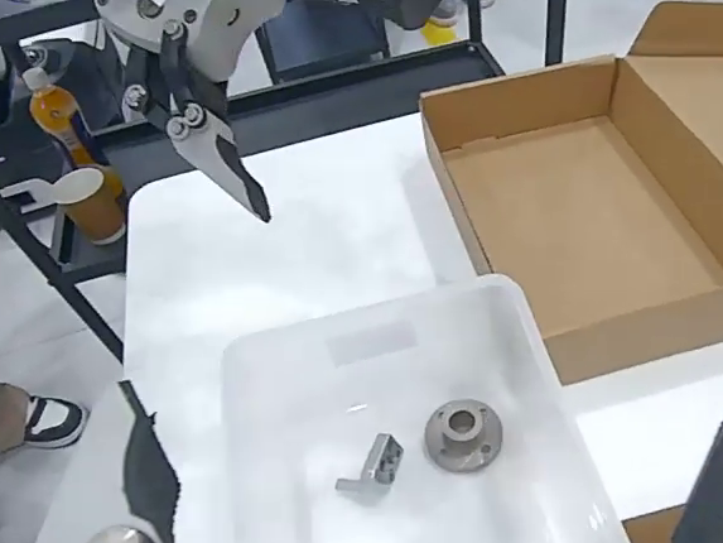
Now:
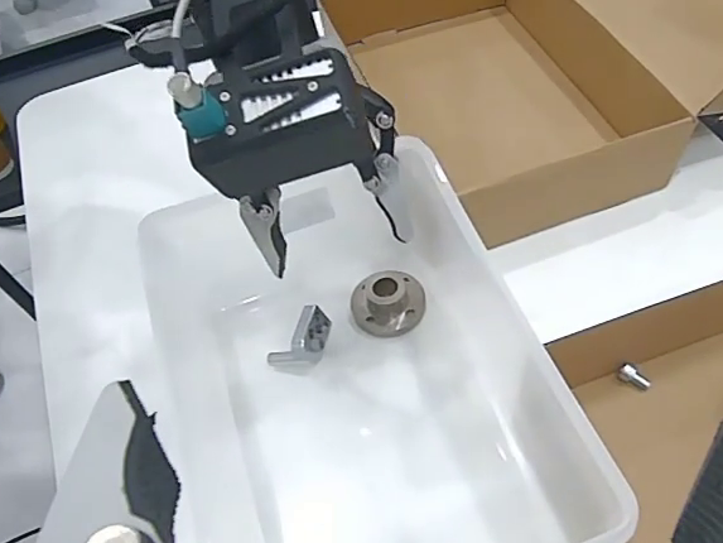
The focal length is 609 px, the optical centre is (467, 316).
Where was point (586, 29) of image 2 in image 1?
[692, 151]
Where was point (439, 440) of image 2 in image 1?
out of view
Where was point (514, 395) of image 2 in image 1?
out of view
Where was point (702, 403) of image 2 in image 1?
out of view
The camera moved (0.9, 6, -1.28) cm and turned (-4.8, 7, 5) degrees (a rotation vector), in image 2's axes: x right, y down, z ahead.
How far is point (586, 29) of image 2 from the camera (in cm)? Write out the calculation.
Match in image 1: (692, 151)
Lens distortion: too large to triangulate
Estimated depth ≈ 54.8 cm
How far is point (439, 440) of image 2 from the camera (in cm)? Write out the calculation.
Match in image 1: out of view, so can't triangulate
Estimated depth ≈ 40.1 cm
